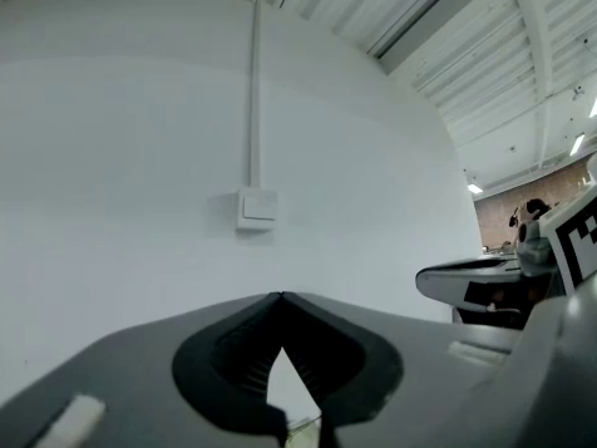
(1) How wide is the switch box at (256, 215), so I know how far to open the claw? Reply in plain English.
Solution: A grasp on the switch box at (256, 215) requires a jaw opening of about 82 millimeters.
